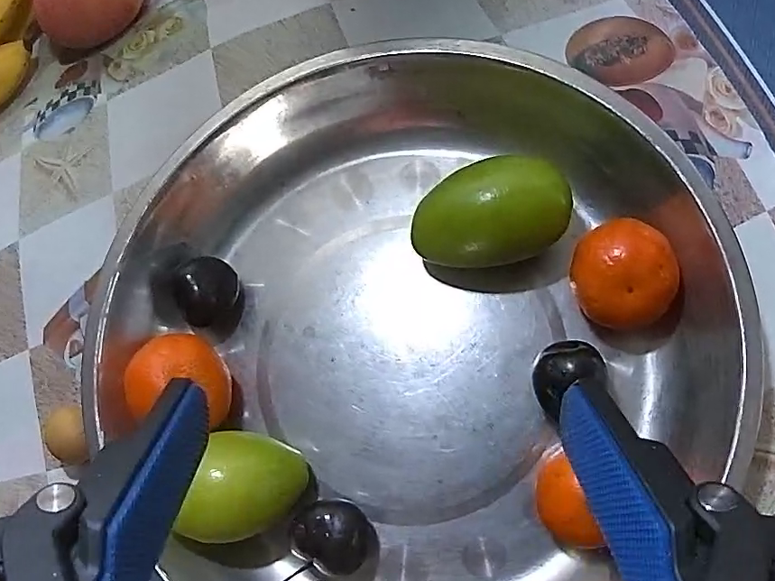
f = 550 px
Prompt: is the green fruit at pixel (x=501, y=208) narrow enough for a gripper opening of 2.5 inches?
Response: yes

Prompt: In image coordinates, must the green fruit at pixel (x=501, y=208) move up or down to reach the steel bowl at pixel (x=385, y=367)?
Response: down

